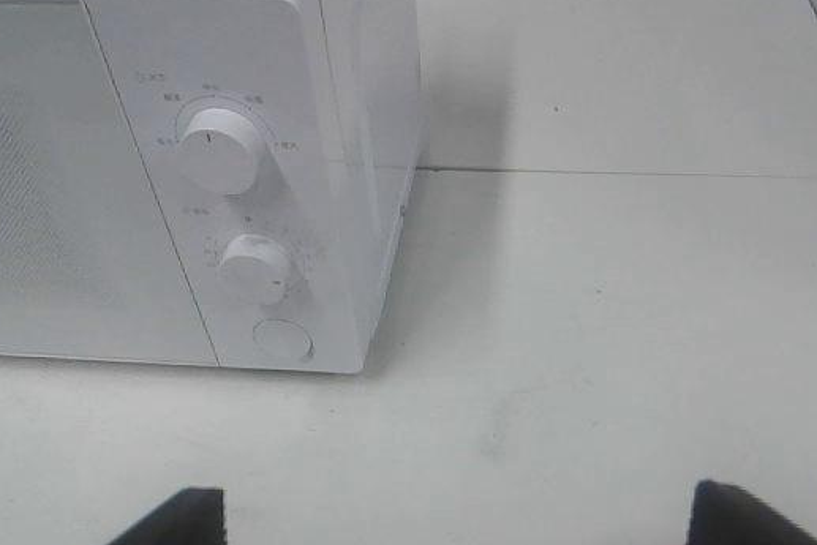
- What would you say the width of the dial seen at [259, 269] is?
- 1.5 in or so.
